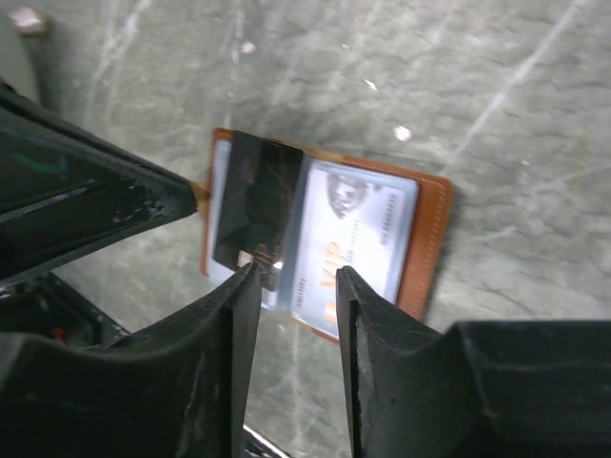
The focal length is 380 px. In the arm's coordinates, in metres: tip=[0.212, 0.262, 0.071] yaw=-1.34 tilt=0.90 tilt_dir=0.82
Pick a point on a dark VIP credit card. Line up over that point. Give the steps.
Dark VIP credit card: at (263, 167)
Going straight down, the gripper lands at: (361, 247)
Error right in the image ≈ -0.061 m
Error up in the image ≈ 0.039 m
Image right, in the arm's axes = (cos(yaw), sin(yaw)) = (cos(-1.34), sin(-1.34)) = (0.229, -0.973)
Image up, in the arm's axes = (-sin(yaw), cos(yaw)) = (0.973, 0.229)
Move = error right × image right + error up × image up = -0.061 × (0.229, -0.973) + 0.039 × (0.973, 0.229) = (0.024, 0.068) m
Goal = tip + move = (0.212, 0.262) + (0.024, 0.068) = (0.236, 0.330) m
Distance to move = √(0.024² + 0.068²) = 0.072 m
Lined up to begin with (within 0.02 m)? 0.072 ≥ 0.02, so no
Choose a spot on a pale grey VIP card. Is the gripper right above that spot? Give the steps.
Pale grey VIP card: at (357, 217)
Going straight down, the gripper lands at: (361, 247)
Error right in the image ≈ -0.002 m
Error up in the image ≈ 0.015 m
Image right, in the arm's axes = (cos(yaw), sin(yaw)) = (cos(-1.34), sin(-1.34)) = (0.229, -0.973)
Image up, in the arm's axes = (-sin(yaw), cos(yaw)) = (0.973, 0.229)
Move = error right × image right + error up × image up = -0.002 × (0.229, -0.973) + 0.015 × (0.973, 0.229) = (0.014, 0.005) m
Goal = tip + move = (0.212, 0.262) + (0.014, 0.005) = (0.226, 0.267) m
Distance to move = √(0.014² + 0.005²) = 0.015 m
Lined up (within 0.02 m)? 0.015 < 0.02, so yes
